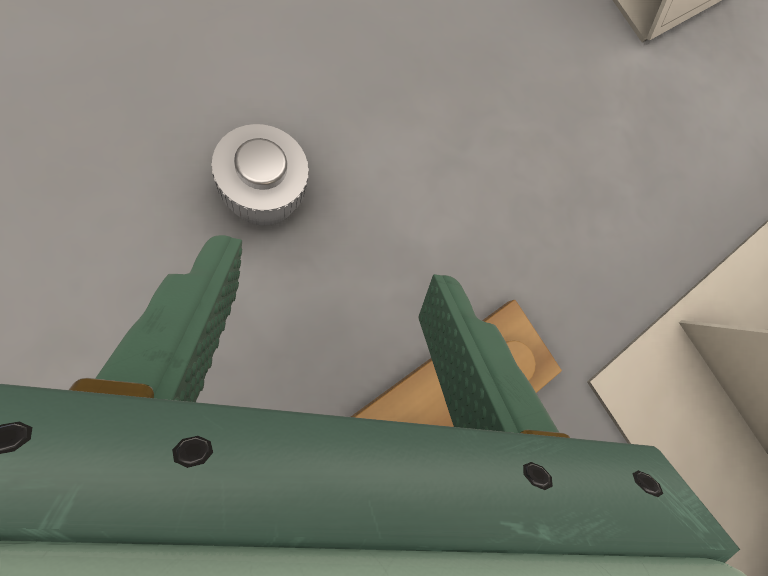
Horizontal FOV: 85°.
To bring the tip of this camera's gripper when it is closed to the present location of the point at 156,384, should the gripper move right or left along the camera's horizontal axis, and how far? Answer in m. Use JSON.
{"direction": "left", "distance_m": 0.025}

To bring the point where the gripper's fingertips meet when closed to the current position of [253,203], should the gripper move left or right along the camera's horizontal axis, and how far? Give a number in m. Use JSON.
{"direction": "left", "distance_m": 0.044}

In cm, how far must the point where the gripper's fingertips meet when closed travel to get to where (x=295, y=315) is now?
7.7

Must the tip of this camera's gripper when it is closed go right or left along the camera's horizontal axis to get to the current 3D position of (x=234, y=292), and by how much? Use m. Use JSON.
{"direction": "left", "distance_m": 0.033}

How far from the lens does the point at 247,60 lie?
0.796 ft

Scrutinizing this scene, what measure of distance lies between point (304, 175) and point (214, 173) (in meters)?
0.041

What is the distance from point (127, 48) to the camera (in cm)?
22.6

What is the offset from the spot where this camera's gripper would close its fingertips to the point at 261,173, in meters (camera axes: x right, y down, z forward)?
(-0.040, -0.050, 0.042)

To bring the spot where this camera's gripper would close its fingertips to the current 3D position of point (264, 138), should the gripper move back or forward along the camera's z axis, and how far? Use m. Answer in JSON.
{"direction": "forward", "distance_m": 0.052}

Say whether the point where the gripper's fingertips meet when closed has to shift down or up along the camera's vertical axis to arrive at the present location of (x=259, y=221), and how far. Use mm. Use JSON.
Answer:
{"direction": "up", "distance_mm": 31}

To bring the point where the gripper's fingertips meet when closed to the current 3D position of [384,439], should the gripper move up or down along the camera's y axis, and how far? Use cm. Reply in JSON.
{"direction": "down", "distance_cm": 2.6}

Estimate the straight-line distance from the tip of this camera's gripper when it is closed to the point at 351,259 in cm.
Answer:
8.4

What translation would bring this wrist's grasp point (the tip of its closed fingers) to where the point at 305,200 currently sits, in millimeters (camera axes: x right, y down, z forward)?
(-27, -46, 83)

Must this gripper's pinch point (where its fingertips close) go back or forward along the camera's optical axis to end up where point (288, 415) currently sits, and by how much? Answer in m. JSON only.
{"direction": "back", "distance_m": 0.088}

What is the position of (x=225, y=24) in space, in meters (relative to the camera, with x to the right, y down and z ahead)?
(-0.092, -0.152, 0.243)

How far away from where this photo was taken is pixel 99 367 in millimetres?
194

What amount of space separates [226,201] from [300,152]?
0.141 ft

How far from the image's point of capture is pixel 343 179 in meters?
0.243

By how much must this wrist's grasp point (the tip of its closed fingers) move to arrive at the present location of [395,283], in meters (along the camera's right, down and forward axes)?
(0.023, 0.000, 0.087)

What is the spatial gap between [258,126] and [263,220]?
45 mm
